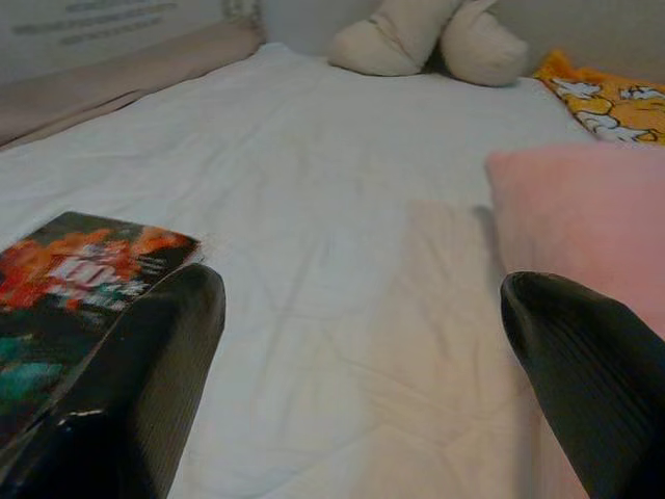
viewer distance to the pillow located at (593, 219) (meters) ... 0.245
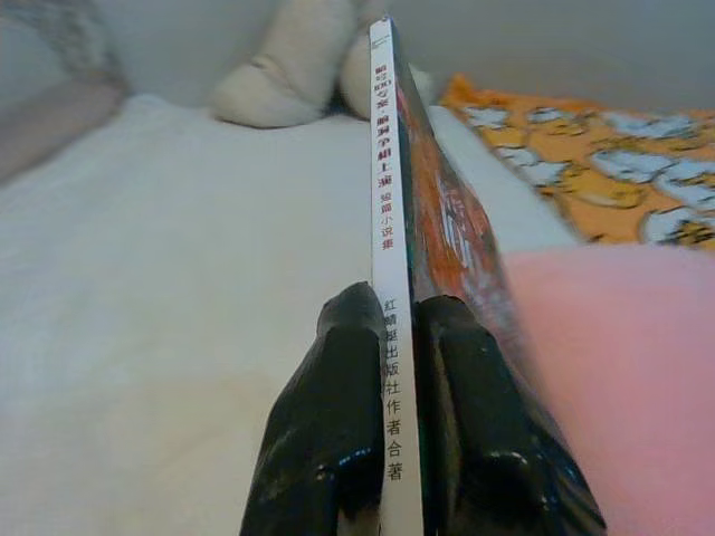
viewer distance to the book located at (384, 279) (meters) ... 0.094
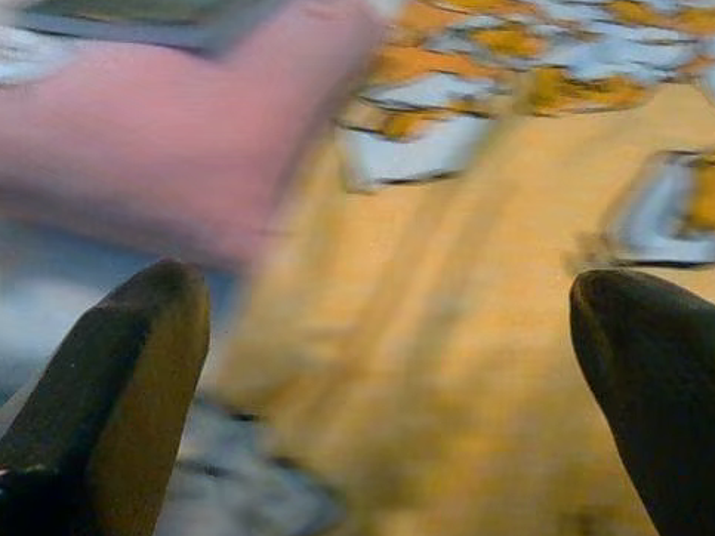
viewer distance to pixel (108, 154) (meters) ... 0.314
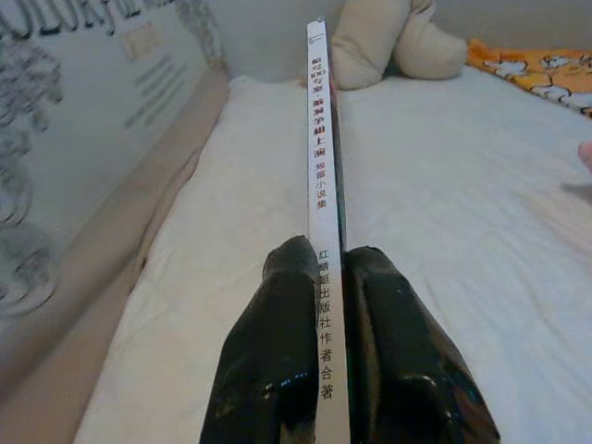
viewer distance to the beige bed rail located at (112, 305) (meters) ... 0.403
